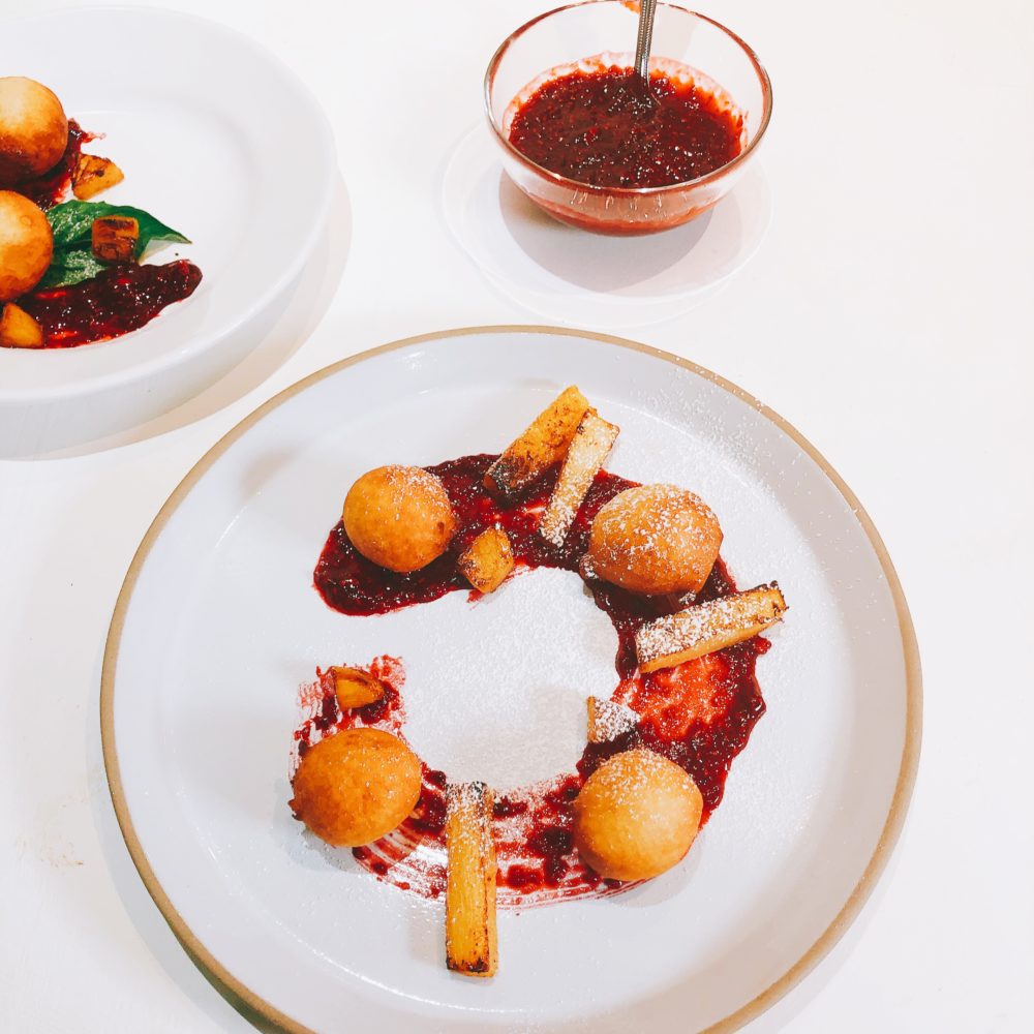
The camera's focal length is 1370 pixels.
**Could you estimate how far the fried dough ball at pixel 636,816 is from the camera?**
42.1 centimeters.

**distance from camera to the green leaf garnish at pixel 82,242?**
55.1 centimeters.

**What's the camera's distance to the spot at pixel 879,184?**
61.4 centimeters.

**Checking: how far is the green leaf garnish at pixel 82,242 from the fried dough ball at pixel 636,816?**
32.0 centimeters.

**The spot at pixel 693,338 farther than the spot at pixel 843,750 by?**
9.9 centimeters.

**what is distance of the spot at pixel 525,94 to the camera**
57.1 centimeters.

